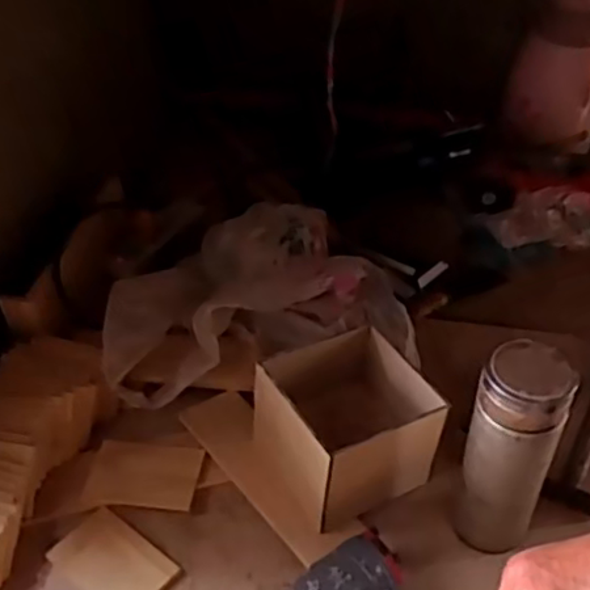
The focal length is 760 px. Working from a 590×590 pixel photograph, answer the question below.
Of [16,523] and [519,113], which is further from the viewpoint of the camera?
[519,113]

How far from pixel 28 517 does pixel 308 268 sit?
0.376 m

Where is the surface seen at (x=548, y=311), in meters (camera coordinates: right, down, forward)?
(0.305, 0.022, 0.905)

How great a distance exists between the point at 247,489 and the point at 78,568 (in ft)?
0.555

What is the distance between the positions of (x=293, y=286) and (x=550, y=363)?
31.9cm

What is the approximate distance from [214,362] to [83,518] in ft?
0.689

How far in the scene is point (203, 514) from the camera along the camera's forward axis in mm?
706

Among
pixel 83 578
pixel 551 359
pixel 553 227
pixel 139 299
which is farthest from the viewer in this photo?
pixel 553 227

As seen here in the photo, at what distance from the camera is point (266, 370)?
2.258ft

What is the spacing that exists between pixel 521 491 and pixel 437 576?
0.118 metres

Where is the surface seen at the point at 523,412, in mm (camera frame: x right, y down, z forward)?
(166, 86, 540)

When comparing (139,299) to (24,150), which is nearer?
(139,299)

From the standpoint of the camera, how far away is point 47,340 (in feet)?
2.714

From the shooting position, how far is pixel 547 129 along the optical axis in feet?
3.498

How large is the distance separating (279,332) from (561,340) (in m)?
0.327

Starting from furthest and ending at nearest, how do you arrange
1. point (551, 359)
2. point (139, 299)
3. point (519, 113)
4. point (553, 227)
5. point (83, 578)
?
1. point (519, 113)
2. point (553, 227)
3. point (139, 299)
4. point (83, 578)
5. point (551, 359)

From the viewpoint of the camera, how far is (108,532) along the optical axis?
69.0 centimetres

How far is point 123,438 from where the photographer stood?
787 mm

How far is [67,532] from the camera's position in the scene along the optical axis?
2.309 ft

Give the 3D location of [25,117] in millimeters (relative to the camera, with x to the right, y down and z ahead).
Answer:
(-343, -223, 1002)

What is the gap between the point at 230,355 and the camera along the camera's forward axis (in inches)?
33.79

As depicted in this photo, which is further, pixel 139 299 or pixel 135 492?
pixel 139 299

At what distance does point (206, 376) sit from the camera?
81.2 centimetres
